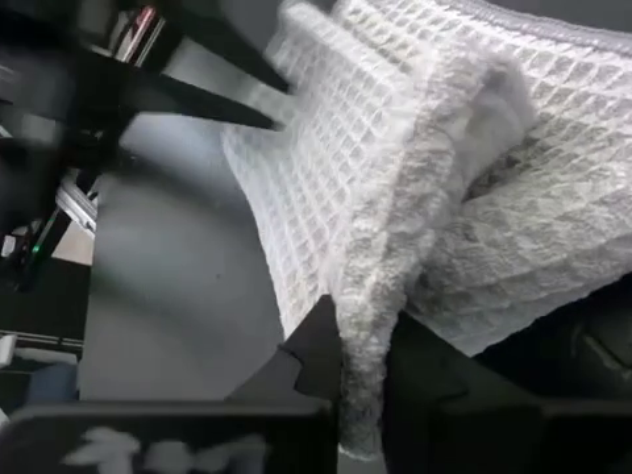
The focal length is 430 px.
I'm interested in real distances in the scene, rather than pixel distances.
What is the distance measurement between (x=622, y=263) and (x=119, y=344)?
0.25 meters

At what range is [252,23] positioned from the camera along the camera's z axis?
240 mm

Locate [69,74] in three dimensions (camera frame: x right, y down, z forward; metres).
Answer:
(-0.092, -0.060, 0.156)

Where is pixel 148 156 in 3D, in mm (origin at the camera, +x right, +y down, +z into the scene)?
(-118, -57, 297)

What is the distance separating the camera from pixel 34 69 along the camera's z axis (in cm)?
15.2

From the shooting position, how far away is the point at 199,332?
192mm

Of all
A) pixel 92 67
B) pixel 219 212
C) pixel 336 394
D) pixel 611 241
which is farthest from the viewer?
pixel 219 212

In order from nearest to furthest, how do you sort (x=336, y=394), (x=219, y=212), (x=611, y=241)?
1. (x=336, y=394)
2. (x=611, y=241)
3. (x=219, y=212)

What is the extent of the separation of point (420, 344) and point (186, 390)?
0.14 m

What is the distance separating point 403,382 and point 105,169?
1.177ft

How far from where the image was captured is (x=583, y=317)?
0.09 metres

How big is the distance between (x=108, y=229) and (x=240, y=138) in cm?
16.5

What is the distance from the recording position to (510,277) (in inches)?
3.74

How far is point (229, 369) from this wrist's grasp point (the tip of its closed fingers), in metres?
0.08

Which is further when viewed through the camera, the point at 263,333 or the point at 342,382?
the point at 263,333

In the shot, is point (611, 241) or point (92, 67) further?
point (92, 67)

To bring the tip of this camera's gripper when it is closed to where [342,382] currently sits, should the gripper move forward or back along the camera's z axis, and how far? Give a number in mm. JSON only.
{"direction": "back", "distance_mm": 29}

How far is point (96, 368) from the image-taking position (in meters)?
0.26

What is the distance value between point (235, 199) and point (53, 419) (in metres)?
0.17

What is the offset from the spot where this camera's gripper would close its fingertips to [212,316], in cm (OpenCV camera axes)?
(-5.4, 1.6, 7.8)

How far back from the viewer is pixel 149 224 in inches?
10.37

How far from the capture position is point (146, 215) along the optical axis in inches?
10.65

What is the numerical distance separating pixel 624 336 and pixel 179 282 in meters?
0.19

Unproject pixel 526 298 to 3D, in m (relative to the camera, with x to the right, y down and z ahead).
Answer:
(0.046, 0.013, 0.094)

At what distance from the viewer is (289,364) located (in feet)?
0.22

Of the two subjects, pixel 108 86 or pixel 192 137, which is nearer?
pixel 108 86

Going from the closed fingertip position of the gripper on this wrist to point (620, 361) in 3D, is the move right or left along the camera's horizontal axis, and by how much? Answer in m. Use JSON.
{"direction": "right", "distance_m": 0.051}
